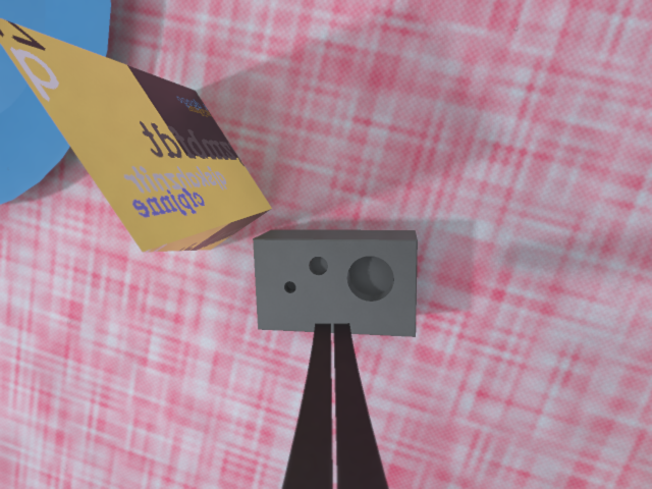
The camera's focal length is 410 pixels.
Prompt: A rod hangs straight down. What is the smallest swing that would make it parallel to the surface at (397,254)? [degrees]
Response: 90

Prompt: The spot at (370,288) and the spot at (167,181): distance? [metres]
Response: 0.092

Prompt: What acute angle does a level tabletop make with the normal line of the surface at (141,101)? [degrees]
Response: 0

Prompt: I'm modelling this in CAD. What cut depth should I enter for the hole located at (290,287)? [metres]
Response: 0.005

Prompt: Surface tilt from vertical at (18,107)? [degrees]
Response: 69

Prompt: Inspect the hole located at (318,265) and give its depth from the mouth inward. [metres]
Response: 0.005

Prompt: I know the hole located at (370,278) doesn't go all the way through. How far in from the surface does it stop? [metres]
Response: 0.008

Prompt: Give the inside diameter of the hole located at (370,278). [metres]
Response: 0.019

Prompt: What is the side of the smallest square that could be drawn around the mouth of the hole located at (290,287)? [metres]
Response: 0.005

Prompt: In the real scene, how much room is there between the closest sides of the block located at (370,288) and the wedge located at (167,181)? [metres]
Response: 0.008

